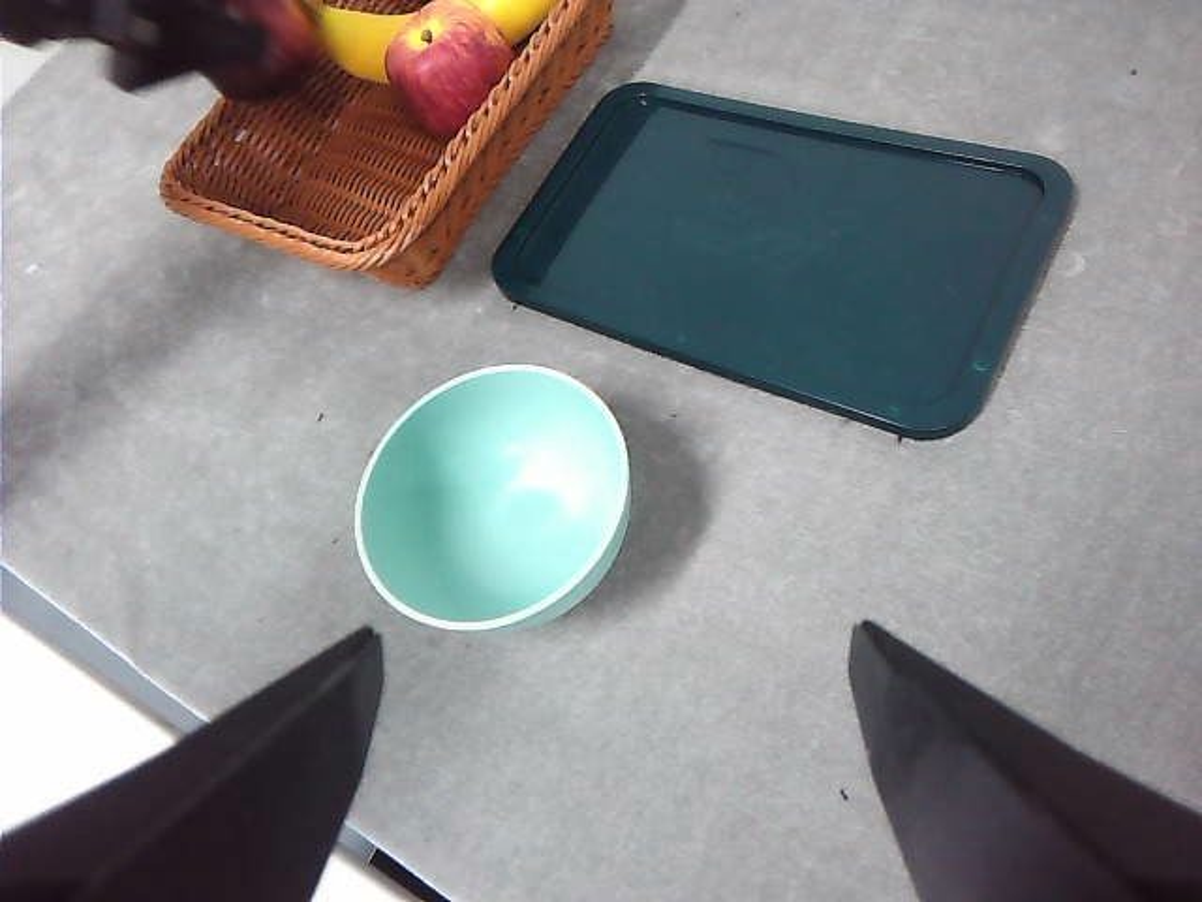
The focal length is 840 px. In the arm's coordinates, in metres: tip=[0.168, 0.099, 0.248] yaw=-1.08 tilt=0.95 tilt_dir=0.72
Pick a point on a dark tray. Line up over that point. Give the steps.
Dark tray: pixel (787, 252)
Spot straight below the gripper: (798, 844)
Gap right in the picture ≈ 0.024 m
Gap up in the picture ≈ 0.270 m
Picture right, in the arm's axes = (cos(yaw), sin(yaw)) = (cos(-1.08), sin(-1.08)) = (0.471, -0.882)
Picture up, in the arm's axes = (-sin(yaw), cos(yaw)) = (0.882, 0.471)
Move = gap right · picture right + gap up · picture up = 0.024 · (0.471, -0.882) + 0.270 · (0.882, 0.471) = (0.249, 0.106) m
New position = tip + move = (0.168, 0.099) + (0.249, 0.106) = (0.417, 0.205) m
Distance to move = √(0.249² + 0.106²) = 0.271 m
Lined up before the move (within 0.02 m)? 0.271 ≥ 0.02, so no
